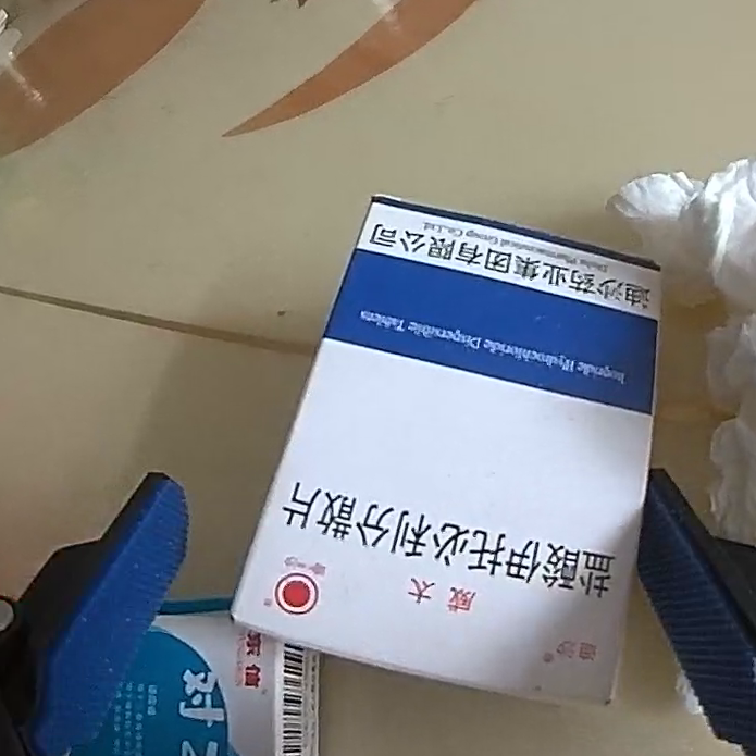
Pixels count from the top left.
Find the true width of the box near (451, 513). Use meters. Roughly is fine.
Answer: roughly 0.06 meters
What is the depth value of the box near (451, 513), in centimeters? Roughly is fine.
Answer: 10 centimeters or so.
